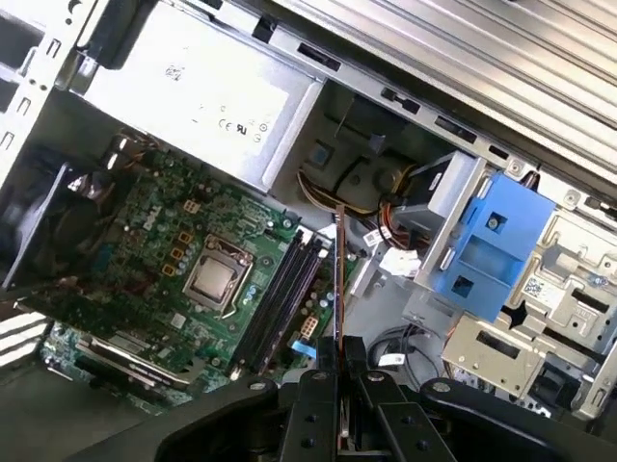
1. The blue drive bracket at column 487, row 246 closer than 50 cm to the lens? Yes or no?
yes
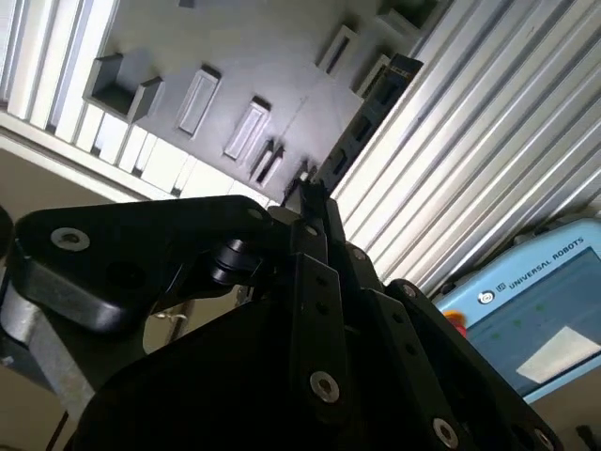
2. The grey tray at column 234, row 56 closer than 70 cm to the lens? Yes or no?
yes
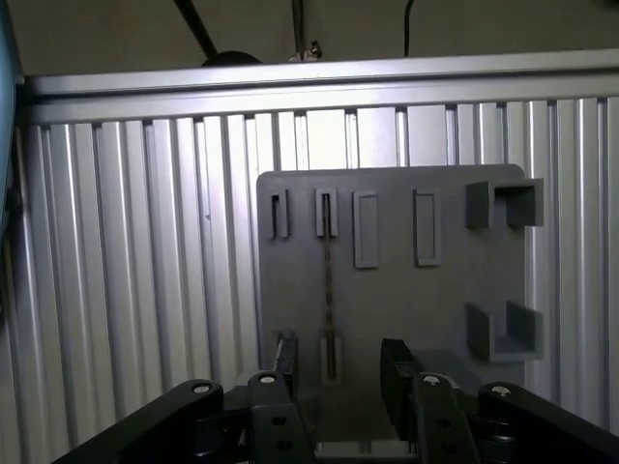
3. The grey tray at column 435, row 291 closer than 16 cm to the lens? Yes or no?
no
